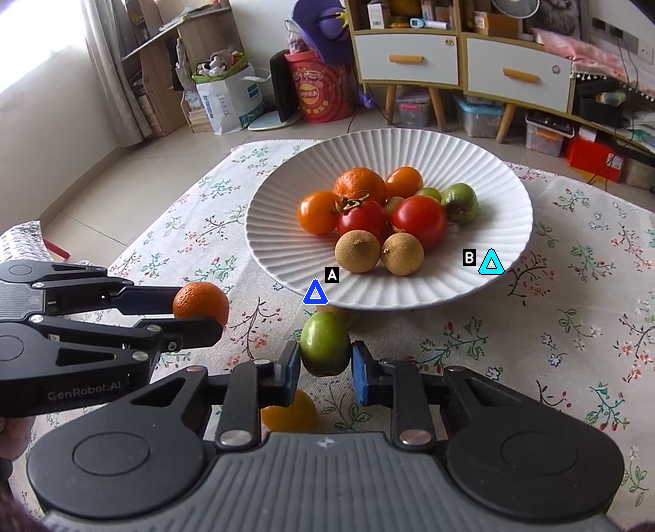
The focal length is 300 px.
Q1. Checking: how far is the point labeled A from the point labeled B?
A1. 4.0 inches

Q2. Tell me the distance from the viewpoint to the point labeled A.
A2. 6.3 inches

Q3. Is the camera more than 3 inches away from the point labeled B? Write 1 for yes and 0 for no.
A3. 1

